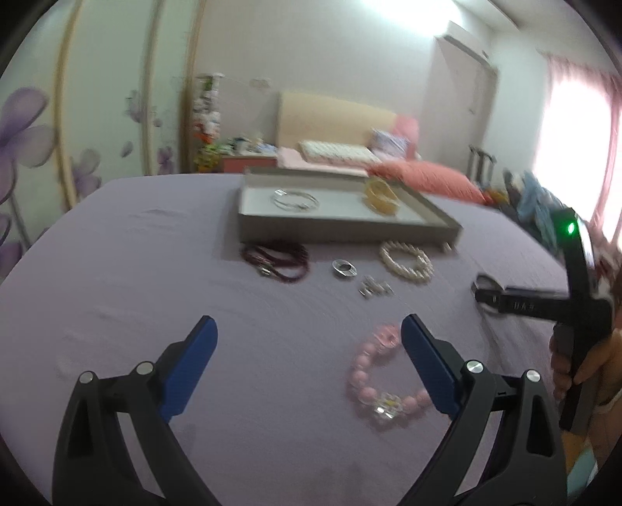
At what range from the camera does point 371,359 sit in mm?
160

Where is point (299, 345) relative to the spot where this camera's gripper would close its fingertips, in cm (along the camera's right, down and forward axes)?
(-0.8, 3.2, 3.5)

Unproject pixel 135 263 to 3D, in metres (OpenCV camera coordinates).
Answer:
(-0.187, 0.011, 0.205)

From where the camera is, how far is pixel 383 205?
38.7 cm

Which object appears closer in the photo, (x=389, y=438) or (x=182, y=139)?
(x=389, y=438)

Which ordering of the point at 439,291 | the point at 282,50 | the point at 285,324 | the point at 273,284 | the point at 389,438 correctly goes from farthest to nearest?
the point at 282,50 → the point at 439,291 → the point at 273,284 → the point at 285,324 → the point at 389,438

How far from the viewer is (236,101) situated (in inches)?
70.62

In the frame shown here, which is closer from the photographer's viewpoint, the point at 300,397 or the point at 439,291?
the point at 300,397

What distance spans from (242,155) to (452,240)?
6.044 ft

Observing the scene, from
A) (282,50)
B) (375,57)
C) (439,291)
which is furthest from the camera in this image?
(375,57)

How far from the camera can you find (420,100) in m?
2.029

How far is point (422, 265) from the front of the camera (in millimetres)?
267

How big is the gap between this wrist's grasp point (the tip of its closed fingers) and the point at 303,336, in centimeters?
5.0

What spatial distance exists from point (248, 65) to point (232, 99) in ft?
1.195

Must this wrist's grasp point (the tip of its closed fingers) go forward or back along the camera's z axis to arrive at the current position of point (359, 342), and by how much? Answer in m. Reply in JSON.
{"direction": "forward", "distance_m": 0.044}

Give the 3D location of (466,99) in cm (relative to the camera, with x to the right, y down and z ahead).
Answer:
(196.1, -193.0, 204.3)

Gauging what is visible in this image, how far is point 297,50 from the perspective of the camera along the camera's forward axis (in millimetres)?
1605

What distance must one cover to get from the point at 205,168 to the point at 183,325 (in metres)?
2.091

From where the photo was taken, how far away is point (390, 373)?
0.151 m

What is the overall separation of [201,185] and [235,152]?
5.438 ft

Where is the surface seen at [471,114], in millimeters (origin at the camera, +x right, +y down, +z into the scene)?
(2083, -1795, 2163)

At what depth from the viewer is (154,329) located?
0.493ft

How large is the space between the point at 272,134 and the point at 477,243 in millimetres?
2124

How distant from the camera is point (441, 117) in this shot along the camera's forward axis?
7.109 feet

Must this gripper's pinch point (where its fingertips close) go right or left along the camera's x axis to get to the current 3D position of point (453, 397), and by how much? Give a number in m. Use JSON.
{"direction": "right", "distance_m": 0.049}

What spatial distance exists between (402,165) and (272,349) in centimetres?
144.8

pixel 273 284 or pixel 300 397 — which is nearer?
pixel 300 397
